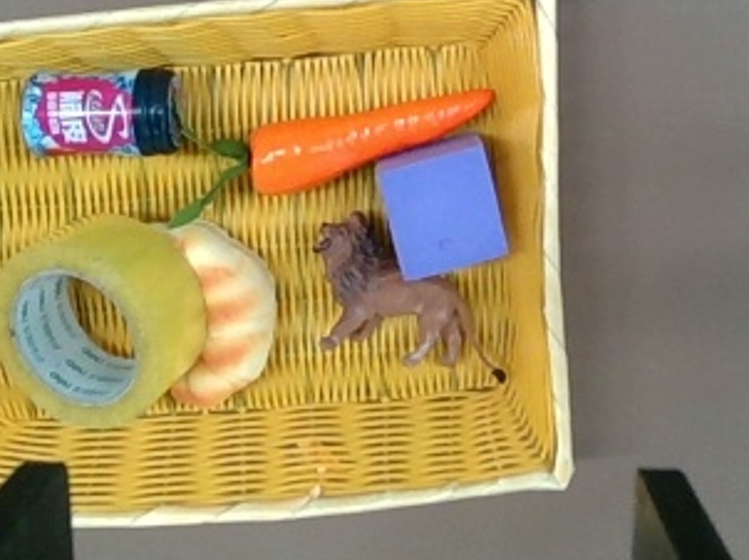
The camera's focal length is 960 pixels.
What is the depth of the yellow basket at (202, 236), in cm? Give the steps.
True size ~ 28.6 cm
Edges: (178, 5), (232, 517)
Size in the image = sqrt((232 - 178)**2 + (517 - 5)**2) = 515 px
Distance from the camera = focal length * true size / size in the image = 960 * 28.6 / 515 = 53.3 cm
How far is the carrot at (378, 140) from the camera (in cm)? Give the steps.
True size ~ 11.2 cm
Edges: (251, 162), (450, 129)
Size in the image = sqrt((450 - 251)**2 + (162 - 129)**2) = 202 px
Distance from the camera = focal length * true size / size in the image = 960 * 11.2 / 202 = 53.2 cm
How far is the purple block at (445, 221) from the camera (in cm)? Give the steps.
True size ~ 6.8 cm
Edges: (426, 146), (458, 268)
Size in the image = sqrt((458 - 426)**2 + (268 - 146)**2) = 126 px
Distance from the camera = focal length * true size / size in the image = 960 * 6.8 / 126 = 51.8 cm
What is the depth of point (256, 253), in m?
0.573
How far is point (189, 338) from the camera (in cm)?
53.4
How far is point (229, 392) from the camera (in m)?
0.570
